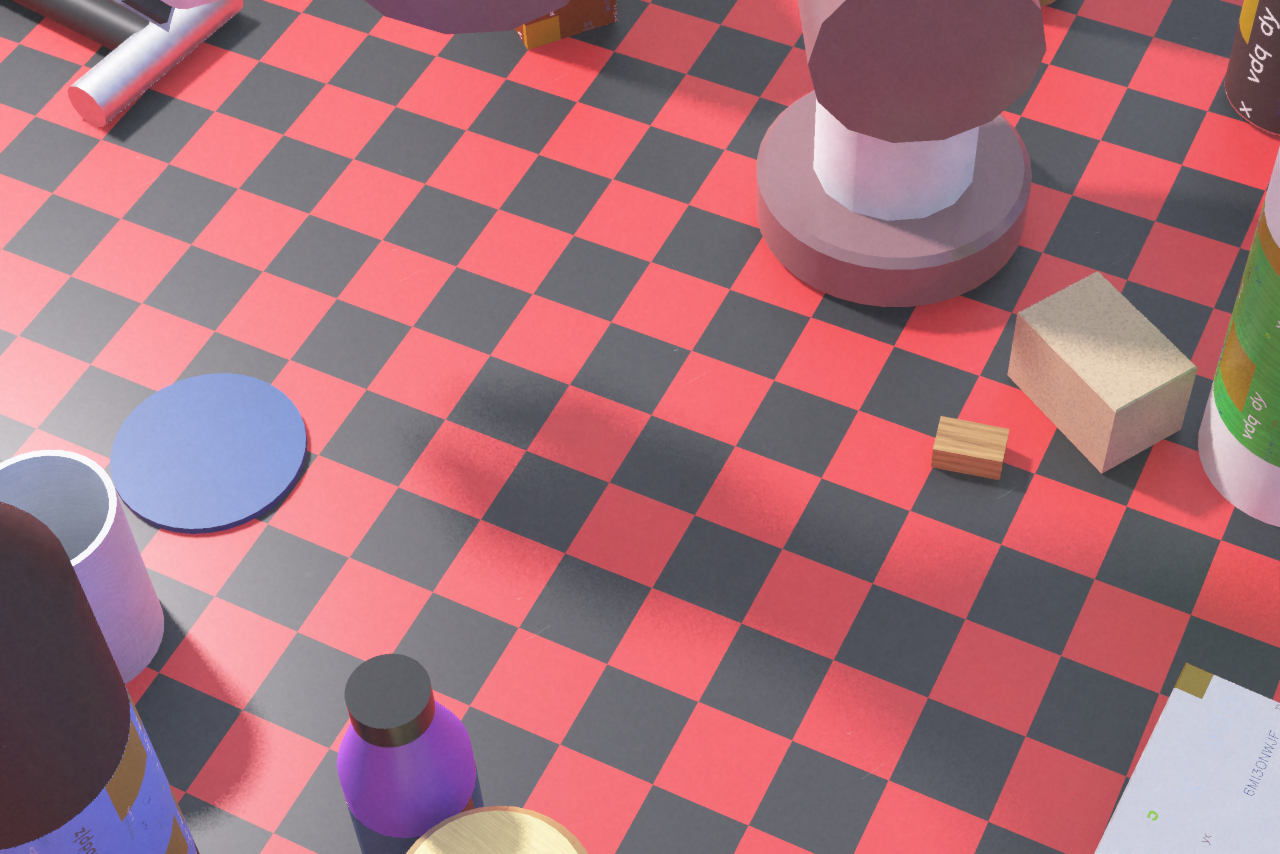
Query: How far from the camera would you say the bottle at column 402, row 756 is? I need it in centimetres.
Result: 73.3
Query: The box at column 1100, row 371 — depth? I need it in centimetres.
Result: 93.8
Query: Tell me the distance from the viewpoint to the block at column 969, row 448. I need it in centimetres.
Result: 95.5
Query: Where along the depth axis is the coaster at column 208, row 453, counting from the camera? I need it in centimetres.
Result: 98.1
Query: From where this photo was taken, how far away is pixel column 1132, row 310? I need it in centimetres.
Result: 95.9
